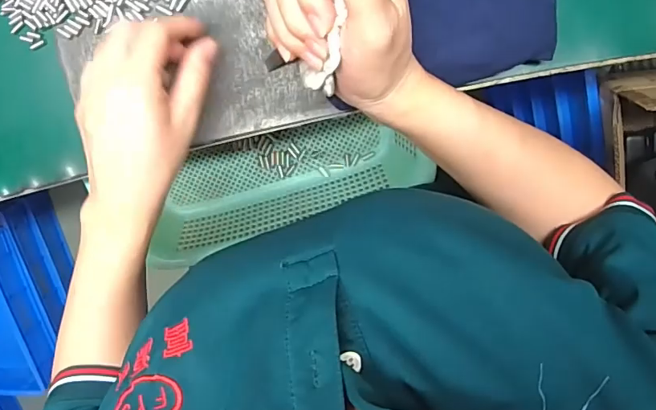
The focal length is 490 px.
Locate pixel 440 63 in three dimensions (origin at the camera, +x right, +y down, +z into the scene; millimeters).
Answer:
(72, -83, 285)

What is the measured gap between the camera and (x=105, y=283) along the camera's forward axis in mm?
288

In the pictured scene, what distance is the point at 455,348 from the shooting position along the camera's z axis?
0.621ft

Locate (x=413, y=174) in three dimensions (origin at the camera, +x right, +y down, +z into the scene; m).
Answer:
(0.076, -0.026, 0.427)

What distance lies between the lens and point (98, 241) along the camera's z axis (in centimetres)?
28.4

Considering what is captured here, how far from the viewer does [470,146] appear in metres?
0.28

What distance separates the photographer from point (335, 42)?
23.0 cm

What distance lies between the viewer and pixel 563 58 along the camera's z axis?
0.32 meters

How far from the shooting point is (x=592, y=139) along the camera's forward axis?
1.863ft

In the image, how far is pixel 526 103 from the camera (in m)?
0.78

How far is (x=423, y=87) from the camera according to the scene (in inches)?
10.37

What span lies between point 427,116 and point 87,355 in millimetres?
272

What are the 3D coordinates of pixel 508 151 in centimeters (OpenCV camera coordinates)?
(11.1, -3.1, 28.4)
